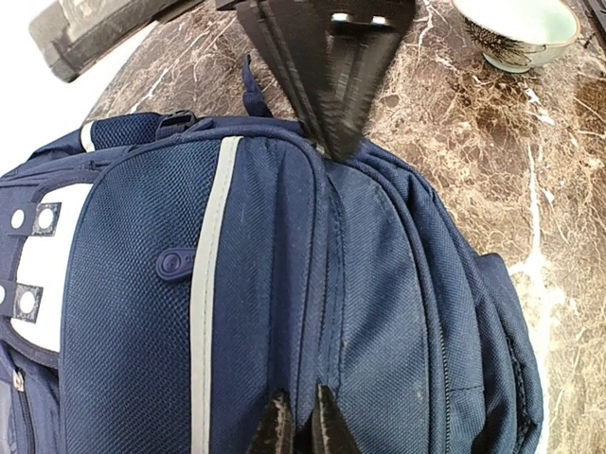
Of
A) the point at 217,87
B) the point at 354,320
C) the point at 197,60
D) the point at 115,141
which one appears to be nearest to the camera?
the point at 354,320

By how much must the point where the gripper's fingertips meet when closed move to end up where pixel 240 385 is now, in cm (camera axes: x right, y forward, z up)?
(-2.2, 1.4, -0.2)

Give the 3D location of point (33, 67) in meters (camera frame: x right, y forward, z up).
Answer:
(-0.408, 0.348, 0.251)

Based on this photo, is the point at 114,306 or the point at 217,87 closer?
the point at 114,306

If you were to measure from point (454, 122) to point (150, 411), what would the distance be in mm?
279

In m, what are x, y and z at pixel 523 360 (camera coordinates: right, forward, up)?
(0.100, 0.109, -0.058)

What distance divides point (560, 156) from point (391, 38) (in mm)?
187

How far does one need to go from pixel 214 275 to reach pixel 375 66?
11.0 cm

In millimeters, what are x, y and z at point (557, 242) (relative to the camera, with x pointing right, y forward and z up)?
(181, 173, -10)

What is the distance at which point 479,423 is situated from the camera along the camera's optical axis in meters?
0.095

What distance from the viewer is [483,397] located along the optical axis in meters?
0.099

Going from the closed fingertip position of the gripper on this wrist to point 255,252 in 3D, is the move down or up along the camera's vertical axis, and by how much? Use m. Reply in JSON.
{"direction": "up", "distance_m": 0.045}

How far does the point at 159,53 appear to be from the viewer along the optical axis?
1.423ft

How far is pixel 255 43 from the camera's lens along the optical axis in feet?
0.398

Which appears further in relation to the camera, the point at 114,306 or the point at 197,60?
the point at 197,60

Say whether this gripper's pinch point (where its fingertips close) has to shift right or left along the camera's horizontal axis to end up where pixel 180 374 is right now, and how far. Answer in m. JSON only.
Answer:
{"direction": "left", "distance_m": 0.048}

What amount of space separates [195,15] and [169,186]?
0.474 metres

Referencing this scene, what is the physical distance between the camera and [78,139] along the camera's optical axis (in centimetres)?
23.5

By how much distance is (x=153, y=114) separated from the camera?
23.8 centimetres

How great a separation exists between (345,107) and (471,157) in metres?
0.142

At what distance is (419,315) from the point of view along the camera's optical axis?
0.346 ft

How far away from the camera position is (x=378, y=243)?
124mm

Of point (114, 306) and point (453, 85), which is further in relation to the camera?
point (453, 85)

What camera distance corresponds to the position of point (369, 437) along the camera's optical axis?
0.087 m

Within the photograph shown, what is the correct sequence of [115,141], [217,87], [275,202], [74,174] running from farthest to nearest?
[217,87], [115,141], [74,174], [275,202]

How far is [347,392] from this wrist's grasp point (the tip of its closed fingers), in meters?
0.015
